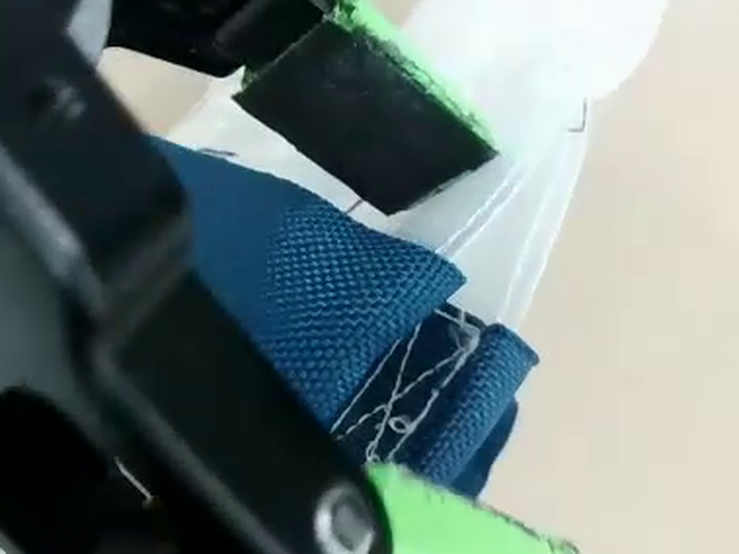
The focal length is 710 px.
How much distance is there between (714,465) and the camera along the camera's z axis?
1.294ft

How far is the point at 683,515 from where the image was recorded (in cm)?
40.1

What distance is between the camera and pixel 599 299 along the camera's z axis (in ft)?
1.262

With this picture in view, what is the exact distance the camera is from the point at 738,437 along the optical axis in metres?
0.391

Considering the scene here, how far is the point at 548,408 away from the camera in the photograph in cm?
39.5

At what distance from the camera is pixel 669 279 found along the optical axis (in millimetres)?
380

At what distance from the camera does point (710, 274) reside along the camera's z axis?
377 millimetres

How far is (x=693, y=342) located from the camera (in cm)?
38.4
